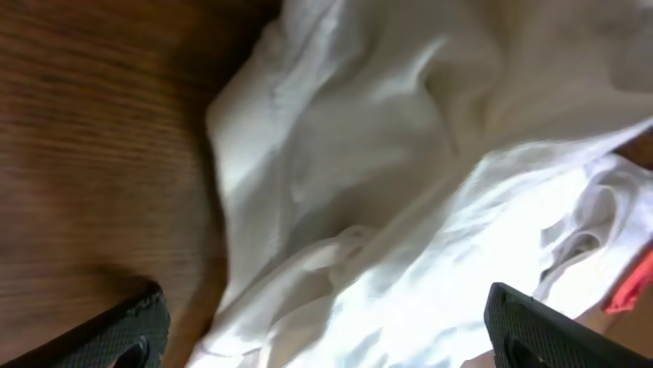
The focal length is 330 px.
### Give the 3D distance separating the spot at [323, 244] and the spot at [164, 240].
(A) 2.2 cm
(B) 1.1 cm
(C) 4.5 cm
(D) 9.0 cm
C

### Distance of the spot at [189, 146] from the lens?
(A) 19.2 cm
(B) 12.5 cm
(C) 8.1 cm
C

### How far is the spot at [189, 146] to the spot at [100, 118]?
1.9 cm

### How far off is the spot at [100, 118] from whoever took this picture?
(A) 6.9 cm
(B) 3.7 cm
A

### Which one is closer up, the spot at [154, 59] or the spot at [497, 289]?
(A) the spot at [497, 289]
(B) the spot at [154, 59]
B

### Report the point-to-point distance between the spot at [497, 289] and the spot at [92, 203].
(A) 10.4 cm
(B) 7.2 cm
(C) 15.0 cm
A

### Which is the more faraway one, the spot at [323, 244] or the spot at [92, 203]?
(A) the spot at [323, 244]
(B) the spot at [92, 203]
A

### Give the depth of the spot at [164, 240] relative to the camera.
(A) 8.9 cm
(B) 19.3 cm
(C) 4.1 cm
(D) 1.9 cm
A

